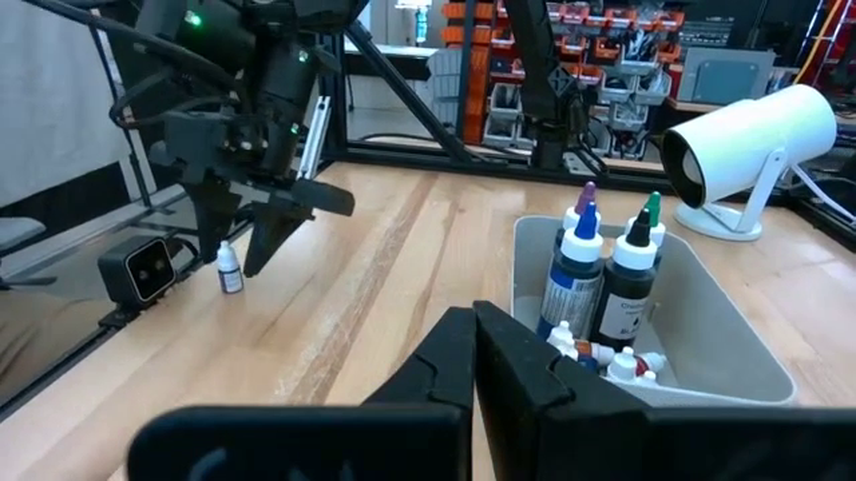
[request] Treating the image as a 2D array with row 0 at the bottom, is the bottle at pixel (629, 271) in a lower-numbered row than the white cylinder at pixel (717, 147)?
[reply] yes
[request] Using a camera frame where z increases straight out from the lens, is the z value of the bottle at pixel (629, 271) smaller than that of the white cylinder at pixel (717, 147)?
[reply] yes
